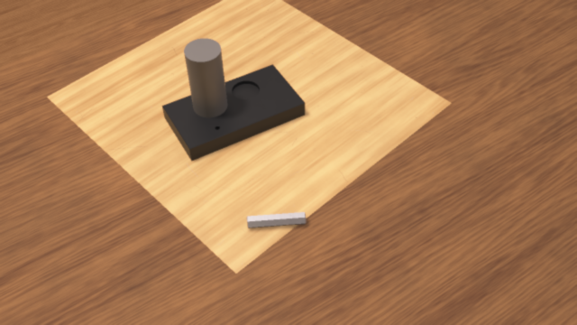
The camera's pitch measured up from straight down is 42°.
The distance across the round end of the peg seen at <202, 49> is 29 mm.
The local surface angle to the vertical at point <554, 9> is 90°.
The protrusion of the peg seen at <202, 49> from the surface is 61 mm.
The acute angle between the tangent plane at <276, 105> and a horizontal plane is 0°.
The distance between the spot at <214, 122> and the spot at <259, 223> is 107 mm.
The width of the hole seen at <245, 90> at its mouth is 24 mm.
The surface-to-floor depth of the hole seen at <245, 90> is 4 mm.
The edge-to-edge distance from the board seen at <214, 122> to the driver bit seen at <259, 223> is 77 mm.
